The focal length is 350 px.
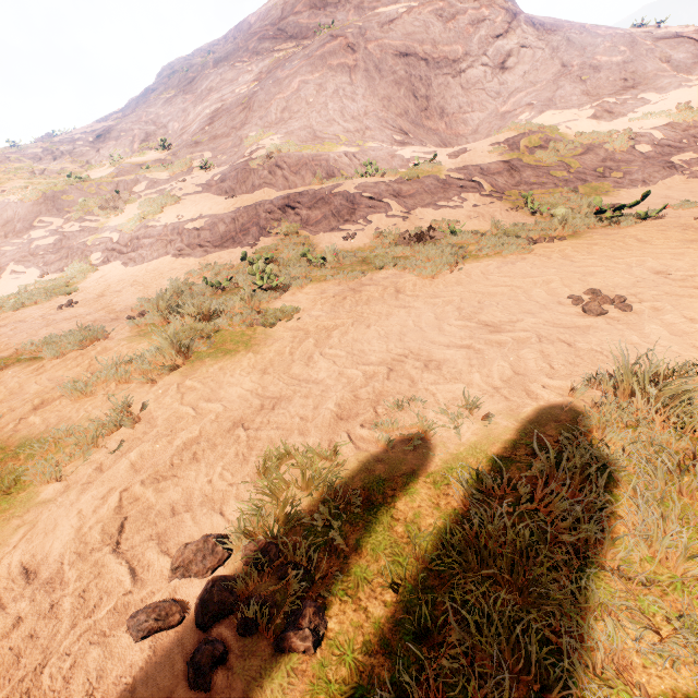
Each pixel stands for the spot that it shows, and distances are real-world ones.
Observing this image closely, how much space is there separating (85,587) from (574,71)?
23.1 meters

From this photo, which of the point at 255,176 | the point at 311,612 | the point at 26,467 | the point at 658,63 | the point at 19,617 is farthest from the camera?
the point at 658,63

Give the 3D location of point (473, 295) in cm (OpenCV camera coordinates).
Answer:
(161, -70, 450)

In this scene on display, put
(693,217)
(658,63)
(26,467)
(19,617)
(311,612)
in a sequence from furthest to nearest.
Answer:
(658,63), (693,217), (26,467), (19,617), (311,612)

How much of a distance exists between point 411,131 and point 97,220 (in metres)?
13.7

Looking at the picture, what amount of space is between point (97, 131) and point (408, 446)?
34.5 m

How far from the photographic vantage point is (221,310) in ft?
17.9

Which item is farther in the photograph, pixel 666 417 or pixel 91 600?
pixel 666 417

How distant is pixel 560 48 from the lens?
16906 mm

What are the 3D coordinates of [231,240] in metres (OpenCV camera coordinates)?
(-3.64, -3.37, 10.83)

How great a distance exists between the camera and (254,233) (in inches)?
426

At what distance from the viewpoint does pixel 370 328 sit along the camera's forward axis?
3.96 m

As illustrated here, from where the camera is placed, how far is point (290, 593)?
1.39 meters

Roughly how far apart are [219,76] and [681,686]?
3245cm

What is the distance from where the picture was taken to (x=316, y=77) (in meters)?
17.0

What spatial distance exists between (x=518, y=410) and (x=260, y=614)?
182cm

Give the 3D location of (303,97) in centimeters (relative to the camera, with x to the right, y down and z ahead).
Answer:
(-215, -1192, 1655)

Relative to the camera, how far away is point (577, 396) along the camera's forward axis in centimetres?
221

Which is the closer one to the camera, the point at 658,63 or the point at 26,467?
the point at 26,467

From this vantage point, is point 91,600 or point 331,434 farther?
point 331,434

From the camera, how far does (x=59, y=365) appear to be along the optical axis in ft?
14.5

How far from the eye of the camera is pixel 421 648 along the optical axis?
3.84ft

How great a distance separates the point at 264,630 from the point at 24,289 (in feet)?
43.9
